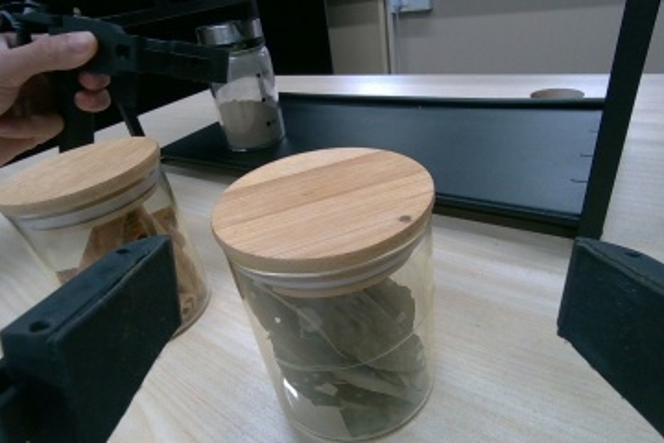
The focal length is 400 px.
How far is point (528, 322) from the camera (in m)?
0.188
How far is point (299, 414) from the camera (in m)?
0.157
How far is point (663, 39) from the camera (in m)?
1.367
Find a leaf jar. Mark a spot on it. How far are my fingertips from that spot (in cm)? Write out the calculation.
Where the fingertips would meet: at (361, 245), depth ≈ 11.2 cm
Leaf jar: at (336, 285), depth ≈ 11.7 cm
Ahead = object depth - fingertip depth = 11.7 - 11.2 = 0.5 cm
Right of the fingertips ≈ -0.7 cm
Down from the fingertips ≈ 1.2 cm
Distance = sqrt(ahead^2 + right^2 + down^2) = sqrt(0.5^2 + (-0.7)^2 + 1.2^2) = 1.5 cm
